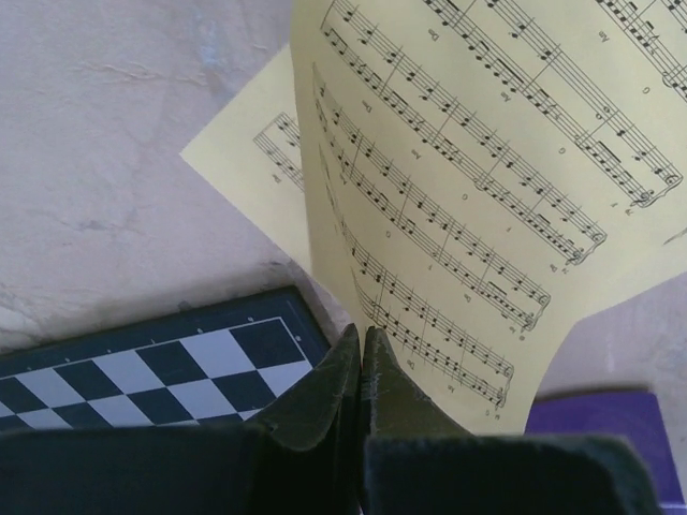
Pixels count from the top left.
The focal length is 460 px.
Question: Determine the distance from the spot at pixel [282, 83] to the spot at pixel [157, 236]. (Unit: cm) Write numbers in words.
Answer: Twelve centimetres

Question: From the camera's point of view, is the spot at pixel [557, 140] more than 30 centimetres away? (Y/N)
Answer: N

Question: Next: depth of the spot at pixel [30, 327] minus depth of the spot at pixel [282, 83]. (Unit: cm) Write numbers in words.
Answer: Thirteen centimetres

